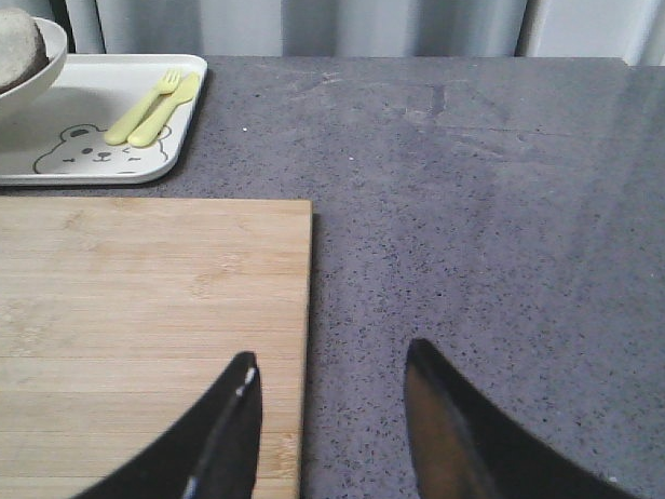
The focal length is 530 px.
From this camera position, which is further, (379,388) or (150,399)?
(379,388)

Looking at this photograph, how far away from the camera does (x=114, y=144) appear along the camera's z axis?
19.40 inches

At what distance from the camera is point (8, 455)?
0.255m

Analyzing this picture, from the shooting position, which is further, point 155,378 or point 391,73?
point 391,73

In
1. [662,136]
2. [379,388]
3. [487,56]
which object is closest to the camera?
[379,388]

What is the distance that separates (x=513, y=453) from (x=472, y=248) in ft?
1.099

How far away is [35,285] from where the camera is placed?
0.338 meters

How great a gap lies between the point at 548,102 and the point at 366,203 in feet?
0.933

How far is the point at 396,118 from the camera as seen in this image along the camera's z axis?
553 mm

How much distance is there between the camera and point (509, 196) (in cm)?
44.8

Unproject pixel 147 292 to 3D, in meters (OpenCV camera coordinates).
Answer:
(-0.117, 0.027, 0.335)

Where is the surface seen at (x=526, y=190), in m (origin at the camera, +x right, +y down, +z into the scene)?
(0.165, -0.050, 0.455)

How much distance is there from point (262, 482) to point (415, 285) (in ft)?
0.556

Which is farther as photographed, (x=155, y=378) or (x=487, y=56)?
(x=487, y=56)

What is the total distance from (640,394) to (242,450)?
289 mm

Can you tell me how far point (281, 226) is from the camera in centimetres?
38.6

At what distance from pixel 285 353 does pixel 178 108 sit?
35.0 cm

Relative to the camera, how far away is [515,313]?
347 millimetres

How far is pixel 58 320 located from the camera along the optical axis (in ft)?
1.040

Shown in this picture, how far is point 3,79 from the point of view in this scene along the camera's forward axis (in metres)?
0.452

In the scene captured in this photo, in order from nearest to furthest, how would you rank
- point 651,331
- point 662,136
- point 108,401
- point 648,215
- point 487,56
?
point 108,401 < point 651,331 < point 648,215 < point 662,136 < point 487,56

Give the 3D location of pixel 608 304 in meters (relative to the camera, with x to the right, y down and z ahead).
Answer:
(0.181, 0.036, 0.355)

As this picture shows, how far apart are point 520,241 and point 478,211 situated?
0.145 ft
